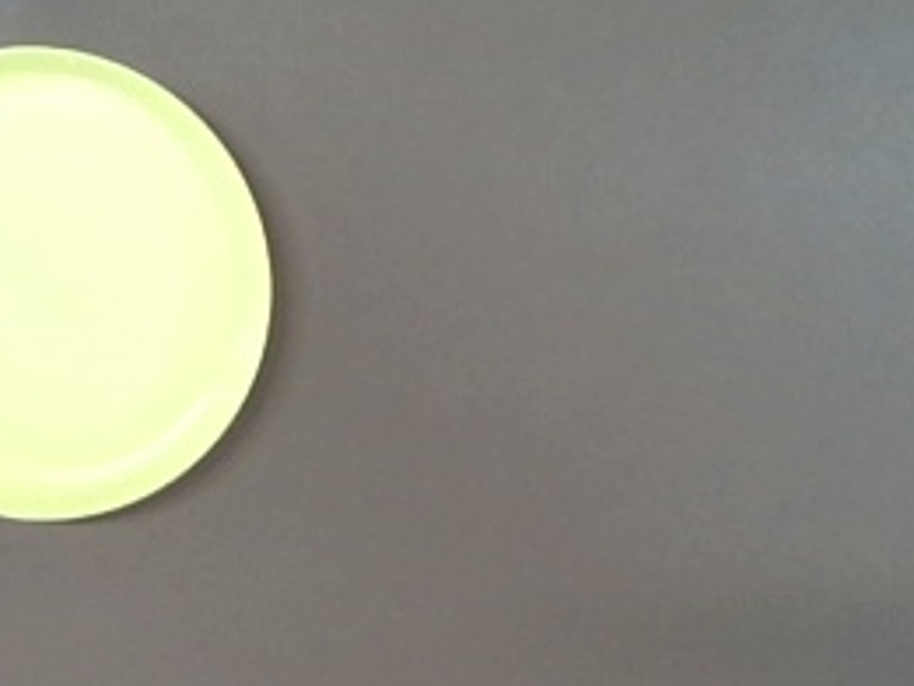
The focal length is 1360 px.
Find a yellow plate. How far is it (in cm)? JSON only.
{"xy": [33, 250], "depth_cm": 54.1}
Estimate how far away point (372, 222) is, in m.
0.539
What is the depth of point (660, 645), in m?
0.569
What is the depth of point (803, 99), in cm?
52.5
